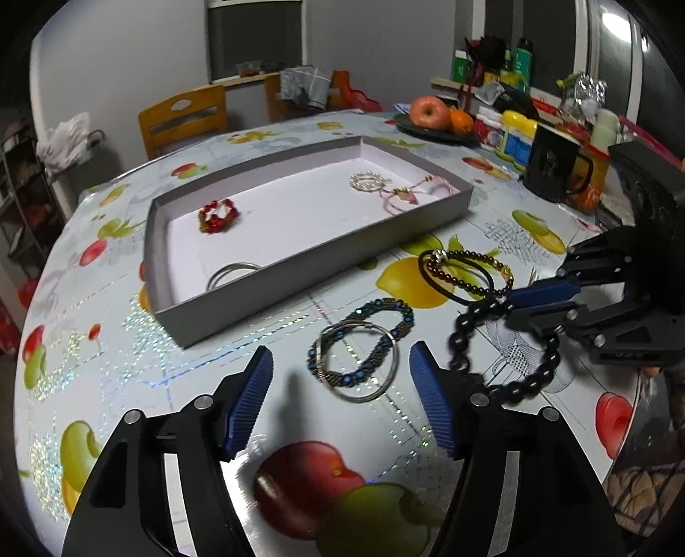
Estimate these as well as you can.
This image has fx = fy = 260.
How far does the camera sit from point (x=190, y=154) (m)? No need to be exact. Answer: 0.45 m, roughly.
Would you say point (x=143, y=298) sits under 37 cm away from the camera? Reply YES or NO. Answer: YES
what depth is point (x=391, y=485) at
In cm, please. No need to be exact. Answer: I'd say 10 cm.
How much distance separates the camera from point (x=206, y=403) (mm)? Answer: Looks like 72 mm.
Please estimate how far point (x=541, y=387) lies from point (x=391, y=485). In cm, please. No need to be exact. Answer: ~11 cm
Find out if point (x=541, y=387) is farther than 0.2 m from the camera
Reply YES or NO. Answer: NO
